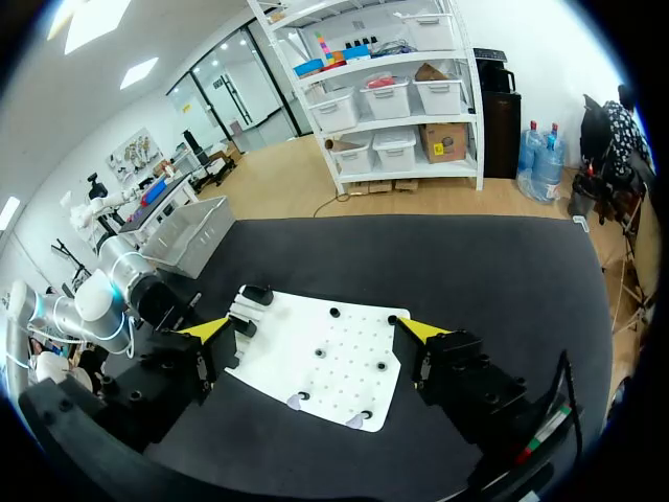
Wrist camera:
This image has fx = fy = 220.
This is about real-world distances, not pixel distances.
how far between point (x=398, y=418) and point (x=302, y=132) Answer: About 3.919 metres.
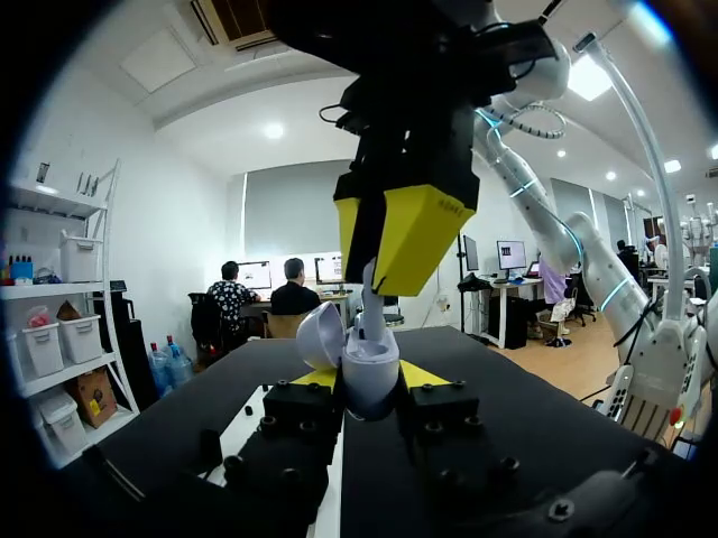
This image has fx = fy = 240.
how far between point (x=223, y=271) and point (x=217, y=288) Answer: About 0.205 metres.
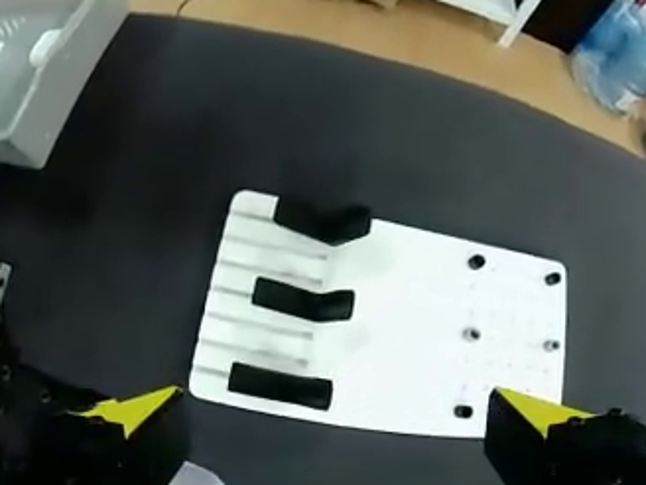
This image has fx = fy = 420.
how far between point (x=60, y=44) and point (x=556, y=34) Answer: About 1.921 metres.
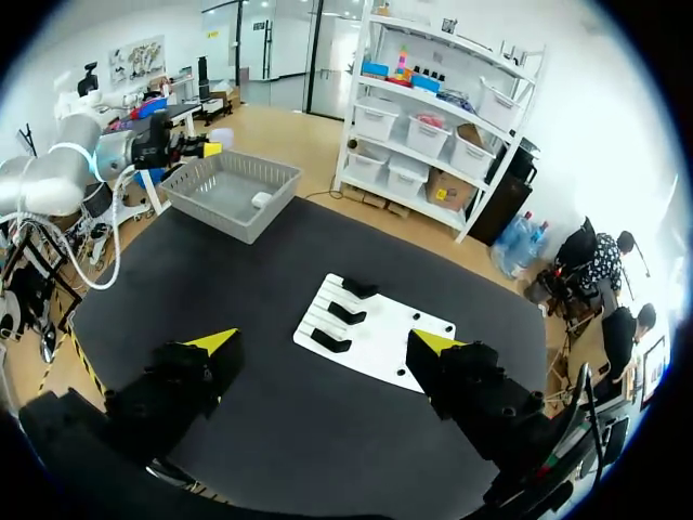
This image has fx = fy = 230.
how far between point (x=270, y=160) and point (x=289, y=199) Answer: About 0.129 metres.
